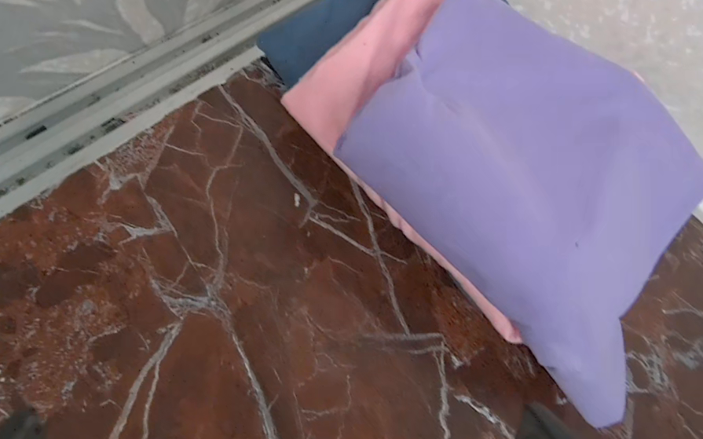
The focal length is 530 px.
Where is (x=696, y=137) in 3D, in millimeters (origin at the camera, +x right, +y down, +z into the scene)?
(307, -74, 522)

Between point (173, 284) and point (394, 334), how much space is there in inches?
5.54

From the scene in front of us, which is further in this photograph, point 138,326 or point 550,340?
point 550,340

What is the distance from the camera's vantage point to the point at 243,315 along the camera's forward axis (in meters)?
0.314

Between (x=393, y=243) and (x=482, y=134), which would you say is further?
(x=393, y=243)

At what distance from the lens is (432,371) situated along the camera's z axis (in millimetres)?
353

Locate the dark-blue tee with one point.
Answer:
(330, 27)

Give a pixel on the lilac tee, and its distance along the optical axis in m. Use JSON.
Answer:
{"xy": [521, 174], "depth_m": 0.322}

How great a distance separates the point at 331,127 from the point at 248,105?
7.2 centimetres

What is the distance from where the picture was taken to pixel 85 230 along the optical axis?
290mm

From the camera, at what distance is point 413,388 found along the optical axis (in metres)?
0.343

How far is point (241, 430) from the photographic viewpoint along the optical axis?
0.292 m

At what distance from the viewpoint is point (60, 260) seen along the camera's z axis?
279 millimetres

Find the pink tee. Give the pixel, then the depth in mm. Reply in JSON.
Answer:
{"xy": [367, 74], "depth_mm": 337}

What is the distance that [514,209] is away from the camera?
31.1cm

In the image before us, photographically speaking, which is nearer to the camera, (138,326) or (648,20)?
(138,326)

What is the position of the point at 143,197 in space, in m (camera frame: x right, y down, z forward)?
(-0.129, -0.013, 0.312)

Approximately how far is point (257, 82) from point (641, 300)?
33.0 centimetres

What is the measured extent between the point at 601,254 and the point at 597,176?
0.048m

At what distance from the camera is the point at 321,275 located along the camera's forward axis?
0.344 metres
